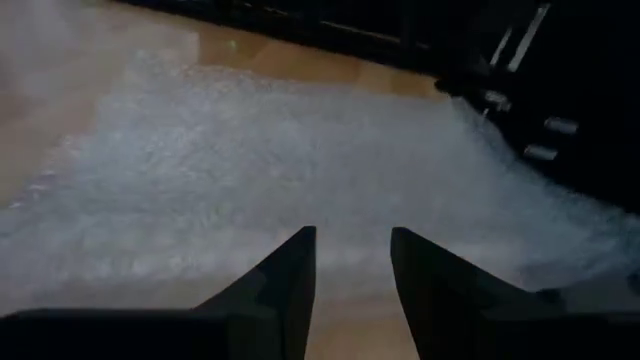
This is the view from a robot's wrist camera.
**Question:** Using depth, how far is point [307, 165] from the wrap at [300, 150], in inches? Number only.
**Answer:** 0.8

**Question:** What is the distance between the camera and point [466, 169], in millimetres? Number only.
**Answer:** 287

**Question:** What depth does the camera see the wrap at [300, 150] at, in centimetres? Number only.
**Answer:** 26.8

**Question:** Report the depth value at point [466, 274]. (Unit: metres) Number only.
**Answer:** 0.071

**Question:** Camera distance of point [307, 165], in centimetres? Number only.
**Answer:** 25.4

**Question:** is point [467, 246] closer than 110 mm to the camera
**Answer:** No.

